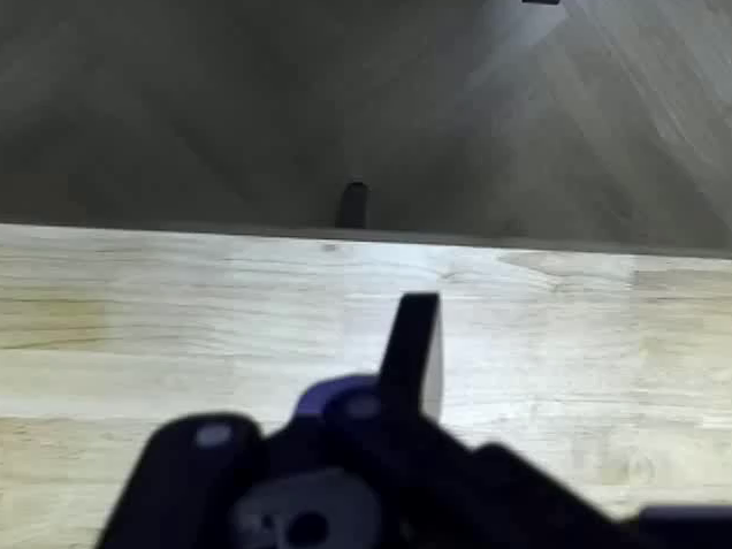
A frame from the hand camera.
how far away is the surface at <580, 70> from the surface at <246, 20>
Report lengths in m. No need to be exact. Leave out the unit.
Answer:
0.5
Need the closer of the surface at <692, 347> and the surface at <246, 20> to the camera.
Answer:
surface at <692, 347>
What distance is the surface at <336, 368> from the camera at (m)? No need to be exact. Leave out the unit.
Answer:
0.6
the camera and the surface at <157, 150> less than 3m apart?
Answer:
Yes
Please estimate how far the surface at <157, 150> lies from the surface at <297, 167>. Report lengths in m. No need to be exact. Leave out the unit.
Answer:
0.2
